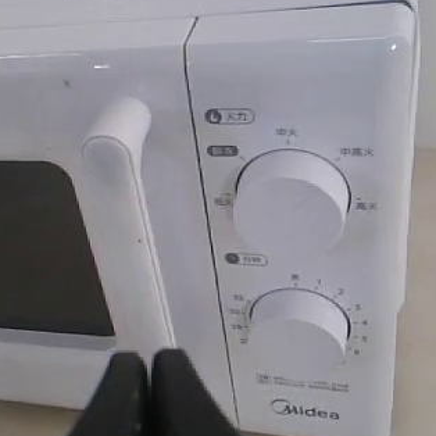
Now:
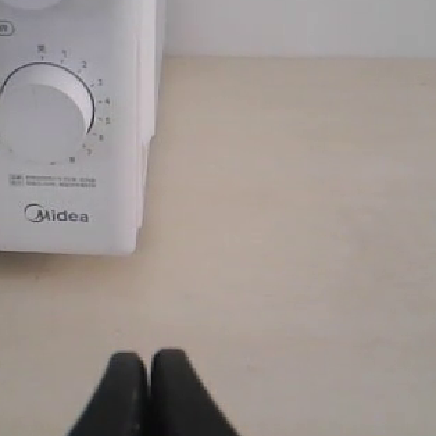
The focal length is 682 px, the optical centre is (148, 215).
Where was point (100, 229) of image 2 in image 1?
[351, 426]
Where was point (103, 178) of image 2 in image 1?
[357, 385]
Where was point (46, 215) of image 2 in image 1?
[293, 410]
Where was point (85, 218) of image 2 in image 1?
[335, 416]
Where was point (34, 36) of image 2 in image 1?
[287, 268]
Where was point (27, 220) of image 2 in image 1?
[273, 411]
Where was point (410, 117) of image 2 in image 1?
out of view
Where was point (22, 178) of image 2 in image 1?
[270, 378]
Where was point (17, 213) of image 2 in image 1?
[263, 404]
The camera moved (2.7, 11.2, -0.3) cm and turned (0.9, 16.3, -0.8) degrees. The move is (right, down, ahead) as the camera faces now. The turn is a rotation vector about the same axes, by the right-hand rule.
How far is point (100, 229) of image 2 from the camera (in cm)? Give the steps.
Same point in image 1: (351, 426)
Lens distortion: small
With the camera's turn undone = (351, 426) rotated by (-0.9, -16.3, 0.8) degrees = (149, 430)
Shift in y = 430 - 229 = 201 px
Pixels from centre = 430 - 215 = 215 px
Depth = (focal length * move down - pixels from centre * move ahead) / shift = (682 * 11.2 - 215 * (-0.3)) / 201 = (7638.4 - (-64.5)) / 201 = 7702.9 / 201 = 38.3 cm
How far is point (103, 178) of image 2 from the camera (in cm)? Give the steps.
Same point in image 1: (357, 385)
Lens distortion: small
With the camera's turn undone = (357, 385) rotated by (-0.9, -16.3, 0.8) degrees = (155, 390)
Shift in y = 390 - 178 = 212 px
Pixels from centre = 390 - 215 = 175 px
Depth = (focal length * move down - pixels from centre * move ahead) / shift = (682 * 11.2 - 175 * (-0.3)) / 212 = (7638.4 - (-52.5)) / 212 = 7690.9 / 212 = 36.3 cm
